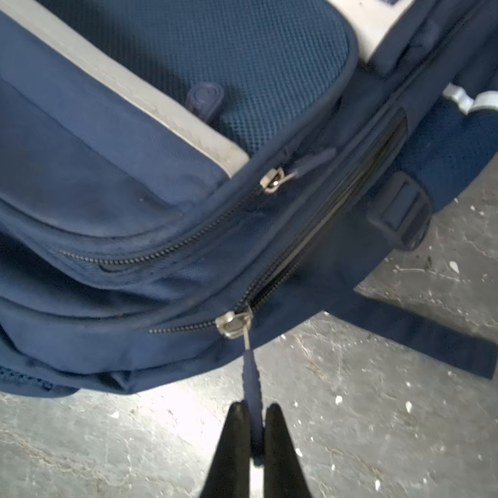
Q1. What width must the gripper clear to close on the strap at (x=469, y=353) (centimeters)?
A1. 2.4 centimeters

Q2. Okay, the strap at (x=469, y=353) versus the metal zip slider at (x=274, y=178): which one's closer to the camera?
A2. The metal zip slider

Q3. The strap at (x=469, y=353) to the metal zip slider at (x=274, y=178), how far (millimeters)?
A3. 209 millimeters

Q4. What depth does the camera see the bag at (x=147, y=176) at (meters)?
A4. 0.095 meters

